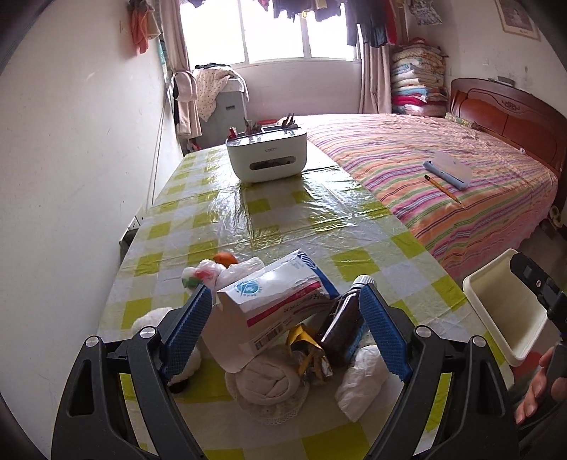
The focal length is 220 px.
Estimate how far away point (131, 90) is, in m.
0.69
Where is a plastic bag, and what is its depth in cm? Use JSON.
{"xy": [215, 274], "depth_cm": 21.8}
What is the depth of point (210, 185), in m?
0.59
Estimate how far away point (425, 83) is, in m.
1.68
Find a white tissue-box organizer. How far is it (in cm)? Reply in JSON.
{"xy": [265, 155], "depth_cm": 48.7}
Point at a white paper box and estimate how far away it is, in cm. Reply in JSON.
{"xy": [272, 300], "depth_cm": 18.0}
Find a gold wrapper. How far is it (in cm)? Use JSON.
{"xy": [308, 353], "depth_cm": 16.4}
